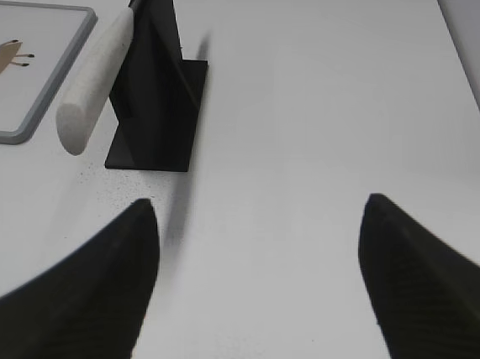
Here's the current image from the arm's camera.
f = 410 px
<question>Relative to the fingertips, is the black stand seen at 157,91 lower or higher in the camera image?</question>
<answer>higher</answer>
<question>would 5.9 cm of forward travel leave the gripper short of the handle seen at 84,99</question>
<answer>yes</answer>
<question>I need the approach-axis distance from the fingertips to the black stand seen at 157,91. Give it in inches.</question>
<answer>about 10.5 in</answer>
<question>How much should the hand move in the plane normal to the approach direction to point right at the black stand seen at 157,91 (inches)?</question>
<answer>left: 3.6 in, then down: 1.6 in</answer>
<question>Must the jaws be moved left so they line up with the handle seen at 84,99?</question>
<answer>yes</answer>
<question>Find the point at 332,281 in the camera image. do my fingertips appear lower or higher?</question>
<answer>higher</answer>
